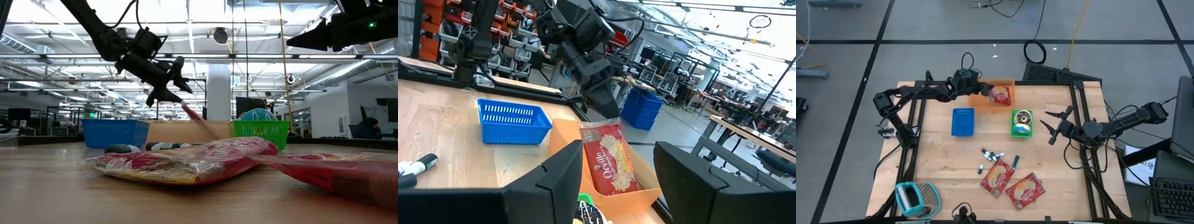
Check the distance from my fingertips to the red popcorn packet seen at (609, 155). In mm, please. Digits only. 271
